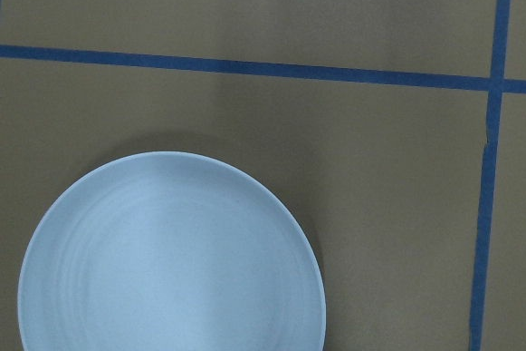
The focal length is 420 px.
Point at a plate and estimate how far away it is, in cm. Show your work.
Position in the image: (166, 251)
Edges: (26, 251), (311, 251)
Span in the image = 311 − 26 = 285 px
Actual span ≈ 21.7 cm
Depth = focal length × actual span ÷ span in the image = 420 × 21.7 ÷ 285 = 32.0 cm
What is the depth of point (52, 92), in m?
0.343
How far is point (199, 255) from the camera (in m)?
0.330
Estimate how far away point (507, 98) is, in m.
0.316
